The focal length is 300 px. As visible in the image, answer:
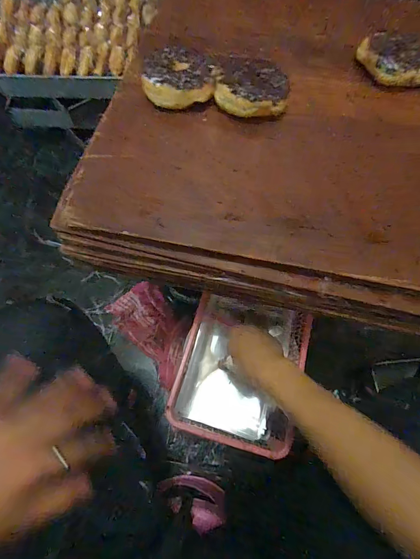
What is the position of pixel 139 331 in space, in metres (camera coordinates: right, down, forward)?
(-0.176, 0.129, 0.747)

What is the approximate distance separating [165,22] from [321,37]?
0.25 metres

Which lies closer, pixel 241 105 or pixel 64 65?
pixel 241 105

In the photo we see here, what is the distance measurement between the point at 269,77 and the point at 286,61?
91 mm

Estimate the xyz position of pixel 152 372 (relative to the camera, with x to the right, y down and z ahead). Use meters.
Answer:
(-0.133, 0.216, 0.695)

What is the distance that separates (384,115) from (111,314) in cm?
69.6

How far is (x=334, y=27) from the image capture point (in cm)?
47.0

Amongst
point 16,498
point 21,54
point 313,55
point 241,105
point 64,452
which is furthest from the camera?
point 21,54

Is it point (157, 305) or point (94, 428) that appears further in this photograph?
point (157, 305)

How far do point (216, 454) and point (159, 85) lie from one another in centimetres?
68.5

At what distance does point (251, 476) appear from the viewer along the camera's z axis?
0.62 meters

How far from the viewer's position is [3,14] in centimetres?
79.5

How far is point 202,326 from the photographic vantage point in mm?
542

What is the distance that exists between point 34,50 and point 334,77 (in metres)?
0.75

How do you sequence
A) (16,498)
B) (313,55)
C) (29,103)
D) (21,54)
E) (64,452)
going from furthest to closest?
(29,103) > (21,54) > (313,55) > (64,452) > (16,498)

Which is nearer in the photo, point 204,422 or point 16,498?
point 16,498

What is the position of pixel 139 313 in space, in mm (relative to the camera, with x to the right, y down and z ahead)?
(-181, 87, 765)

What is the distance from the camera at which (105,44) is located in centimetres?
77.8

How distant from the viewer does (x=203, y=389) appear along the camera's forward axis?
50.6 centimetres

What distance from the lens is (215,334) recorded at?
1.798 feet

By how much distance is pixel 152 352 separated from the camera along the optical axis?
0.72m

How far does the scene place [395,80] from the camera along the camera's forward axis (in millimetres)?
419

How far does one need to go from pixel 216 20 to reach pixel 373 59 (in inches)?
10.39
